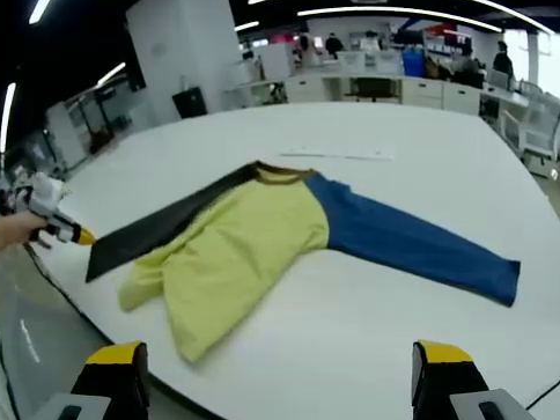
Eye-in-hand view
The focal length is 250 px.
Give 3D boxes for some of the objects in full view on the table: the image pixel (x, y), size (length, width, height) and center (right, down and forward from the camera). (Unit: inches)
- yellow and blue shirt: [213, 271]; [22.8, 15.9, 1.2]; [2.8, 2.6, 12.1] in

